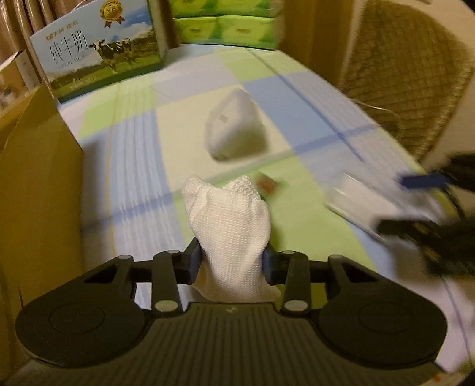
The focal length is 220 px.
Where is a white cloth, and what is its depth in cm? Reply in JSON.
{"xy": [230, 220], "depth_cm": 12.9}
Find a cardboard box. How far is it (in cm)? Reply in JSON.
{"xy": [106, 42], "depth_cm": 31.5}
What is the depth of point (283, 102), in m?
0.306
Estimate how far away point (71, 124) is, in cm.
32.7
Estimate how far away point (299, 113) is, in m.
0.289
